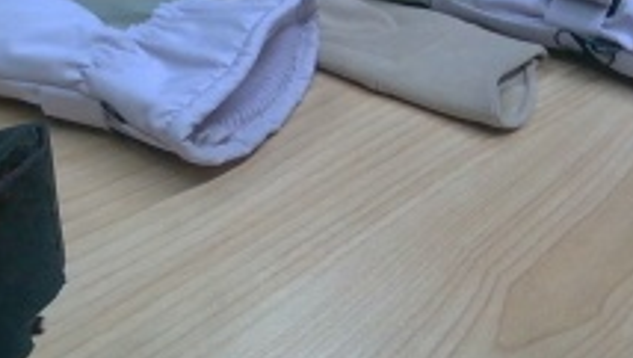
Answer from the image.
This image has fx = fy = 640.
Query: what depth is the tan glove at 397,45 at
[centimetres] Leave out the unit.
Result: 30.1
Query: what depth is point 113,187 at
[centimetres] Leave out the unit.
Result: 21.6
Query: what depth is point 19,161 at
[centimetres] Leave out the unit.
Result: 7.6
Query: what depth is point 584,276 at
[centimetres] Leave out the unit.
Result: 19.2
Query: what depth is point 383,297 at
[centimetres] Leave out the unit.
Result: 18.2
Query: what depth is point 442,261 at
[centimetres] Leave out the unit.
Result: 19.5
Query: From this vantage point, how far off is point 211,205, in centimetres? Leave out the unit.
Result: 21.1
